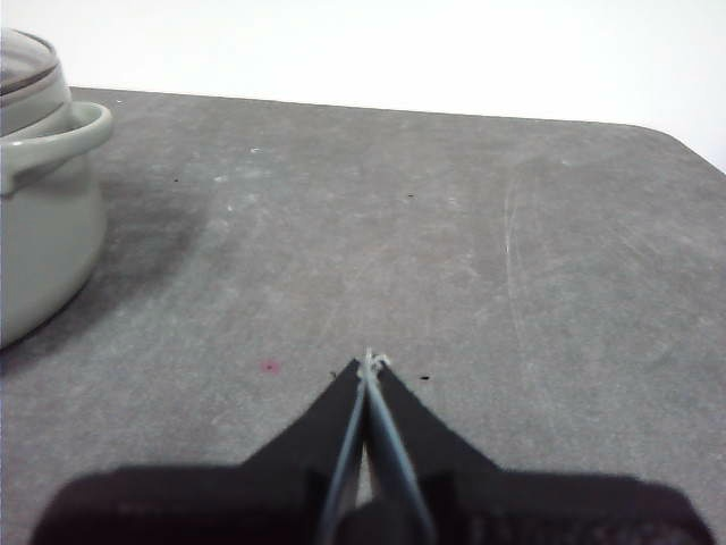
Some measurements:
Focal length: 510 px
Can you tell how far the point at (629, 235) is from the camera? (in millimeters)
452
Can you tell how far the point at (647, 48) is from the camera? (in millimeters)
657
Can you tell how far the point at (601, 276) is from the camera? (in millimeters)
394
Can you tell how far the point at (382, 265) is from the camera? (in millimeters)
390
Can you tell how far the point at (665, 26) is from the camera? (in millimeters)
642
